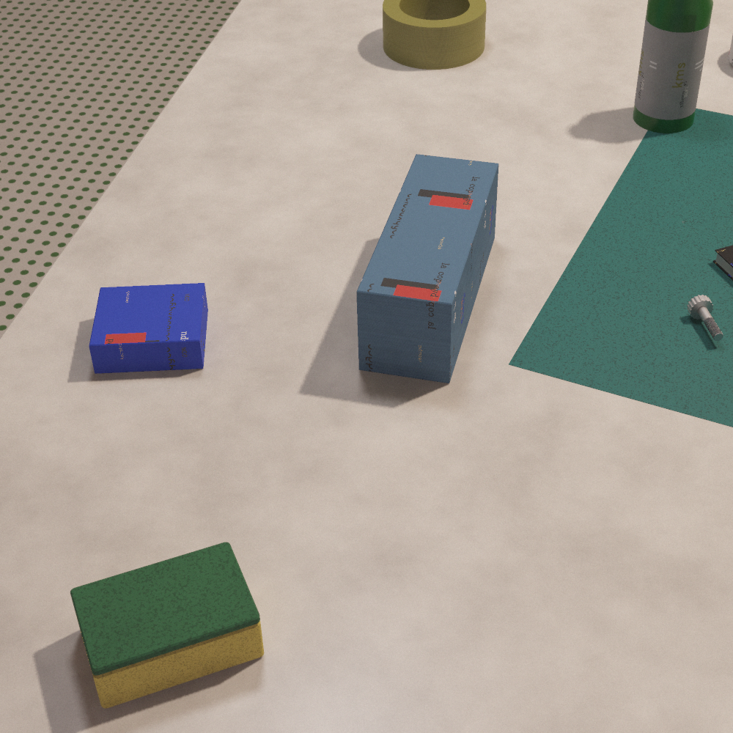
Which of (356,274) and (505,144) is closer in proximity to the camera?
(356,274)

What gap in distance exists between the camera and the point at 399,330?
92.6 centimetres

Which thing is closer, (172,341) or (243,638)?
(243,638)

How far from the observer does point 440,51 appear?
1323 millimetres

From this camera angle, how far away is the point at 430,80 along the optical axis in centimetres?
131.7

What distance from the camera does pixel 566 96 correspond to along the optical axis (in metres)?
1.285

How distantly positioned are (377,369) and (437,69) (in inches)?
19.70

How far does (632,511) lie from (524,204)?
0.380m

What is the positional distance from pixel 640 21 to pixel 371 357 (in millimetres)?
675

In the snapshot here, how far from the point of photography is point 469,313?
1.001m

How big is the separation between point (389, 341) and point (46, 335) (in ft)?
0.926

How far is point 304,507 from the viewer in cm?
85.4

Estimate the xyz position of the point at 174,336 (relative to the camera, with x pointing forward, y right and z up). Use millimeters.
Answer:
(952, -146, 23)

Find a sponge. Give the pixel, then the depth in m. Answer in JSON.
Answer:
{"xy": [167, 624], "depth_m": 0.732}

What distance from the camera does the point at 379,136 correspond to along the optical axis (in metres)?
1.231

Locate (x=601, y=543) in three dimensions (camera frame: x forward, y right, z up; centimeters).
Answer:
(82.4, 15.5, -11.6)

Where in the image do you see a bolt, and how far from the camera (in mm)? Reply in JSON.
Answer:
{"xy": [703, 312], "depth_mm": 987}

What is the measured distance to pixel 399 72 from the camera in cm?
133.2

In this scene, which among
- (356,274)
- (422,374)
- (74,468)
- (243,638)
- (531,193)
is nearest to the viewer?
(243,638)
